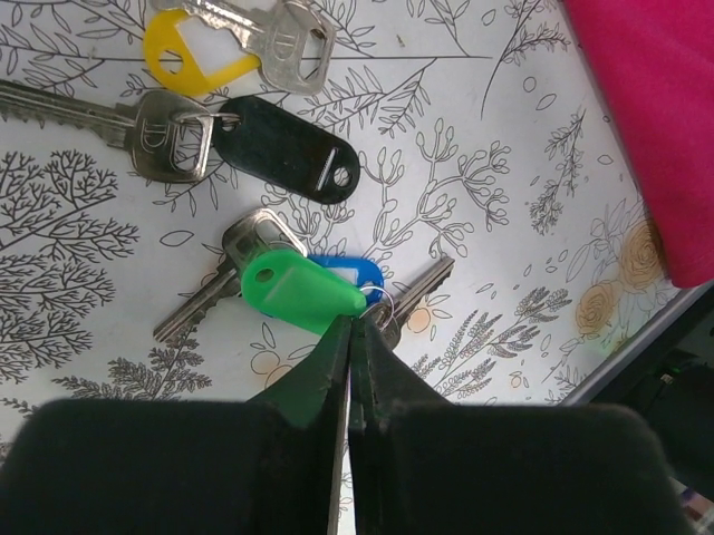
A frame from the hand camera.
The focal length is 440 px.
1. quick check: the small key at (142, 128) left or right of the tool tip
left
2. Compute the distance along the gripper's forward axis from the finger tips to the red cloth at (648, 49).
approximately 0.097 m
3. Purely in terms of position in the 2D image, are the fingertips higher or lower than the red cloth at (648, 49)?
lower
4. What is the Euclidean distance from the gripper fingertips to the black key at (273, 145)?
approximately 0.064 m
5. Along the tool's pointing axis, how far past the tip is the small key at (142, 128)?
approximately 0.024 m
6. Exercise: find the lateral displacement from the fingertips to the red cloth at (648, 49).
0.120 m to the right
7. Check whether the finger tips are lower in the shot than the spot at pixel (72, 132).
yes
